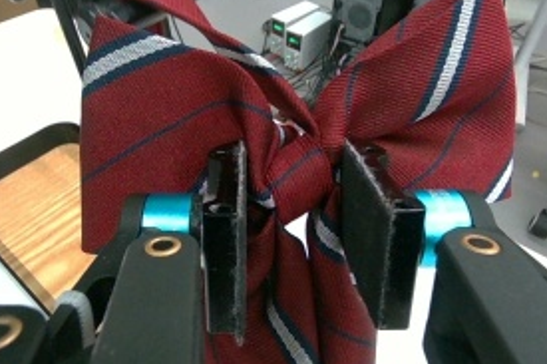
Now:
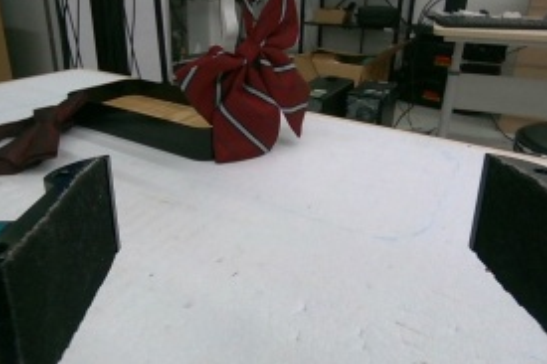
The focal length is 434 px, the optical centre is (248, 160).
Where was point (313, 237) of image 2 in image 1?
out of view
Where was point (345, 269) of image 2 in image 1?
out of view
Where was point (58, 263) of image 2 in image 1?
on the gripper
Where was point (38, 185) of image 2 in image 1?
out of view
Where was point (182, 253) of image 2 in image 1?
out of view
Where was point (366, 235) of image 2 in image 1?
out of view
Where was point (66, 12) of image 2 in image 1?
out of view
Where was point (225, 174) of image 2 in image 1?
out of view
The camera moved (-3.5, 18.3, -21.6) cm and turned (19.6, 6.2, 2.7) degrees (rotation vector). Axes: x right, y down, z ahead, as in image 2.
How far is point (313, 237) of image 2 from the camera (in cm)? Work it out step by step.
In image 1: out of view, so can't triangulate
Estimated depth ~ 26.5 cm
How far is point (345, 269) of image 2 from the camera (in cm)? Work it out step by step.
In image 1: out of view, so can't triangulate
Estimated depth ~ 23.7 cm
